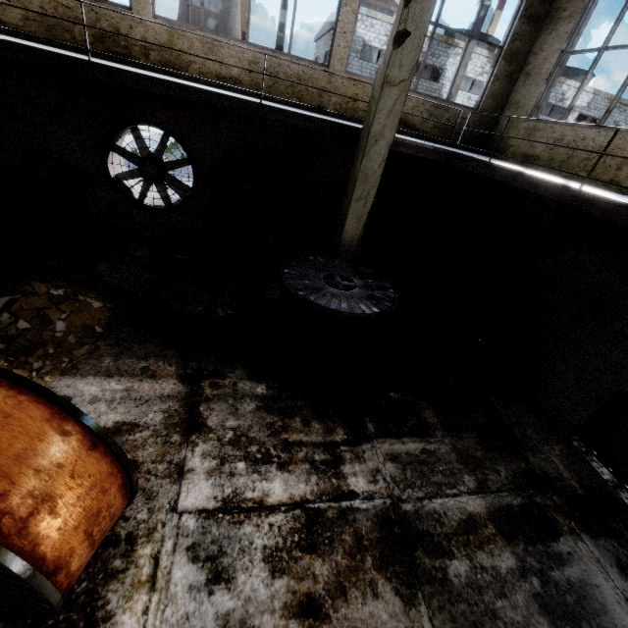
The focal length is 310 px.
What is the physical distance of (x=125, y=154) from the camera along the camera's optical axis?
7.60 meters

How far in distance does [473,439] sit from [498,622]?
2525 millimetres

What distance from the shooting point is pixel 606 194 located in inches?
163

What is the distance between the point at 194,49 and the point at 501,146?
7746 mm

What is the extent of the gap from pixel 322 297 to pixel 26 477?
3.78m

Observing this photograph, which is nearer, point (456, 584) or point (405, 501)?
point (456, 584)

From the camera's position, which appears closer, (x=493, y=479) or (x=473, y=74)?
(x=493, y=479)

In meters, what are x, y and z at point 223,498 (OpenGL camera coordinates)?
(-1.13, -2.29, -3.89)

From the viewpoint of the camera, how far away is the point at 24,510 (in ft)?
6.64

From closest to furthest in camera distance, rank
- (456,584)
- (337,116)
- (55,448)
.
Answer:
(55,448) → (456,584) → (337,116)

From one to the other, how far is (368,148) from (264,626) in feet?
21.5

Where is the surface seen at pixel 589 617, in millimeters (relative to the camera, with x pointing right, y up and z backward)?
(3222, -3555, -3676)

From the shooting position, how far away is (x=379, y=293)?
5.50m

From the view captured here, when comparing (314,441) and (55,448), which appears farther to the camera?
(314,441)

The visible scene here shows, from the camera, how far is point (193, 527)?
358 centimetres

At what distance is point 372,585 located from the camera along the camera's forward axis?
11.5ft

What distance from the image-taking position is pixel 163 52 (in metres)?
6.63

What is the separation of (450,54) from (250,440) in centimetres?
3408

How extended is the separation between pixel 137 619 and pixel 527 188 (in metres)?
6.92

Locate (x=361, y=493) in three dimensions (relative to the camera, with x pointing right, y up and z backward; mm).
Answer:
(655, -2466, -4324)

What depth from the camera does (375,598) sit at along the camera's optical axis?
11.2 feet

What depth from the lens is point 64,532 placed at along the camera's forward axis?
221 centimetres

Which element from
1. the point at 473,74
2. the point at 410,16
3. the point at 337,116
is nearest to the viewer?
the point at 410,16
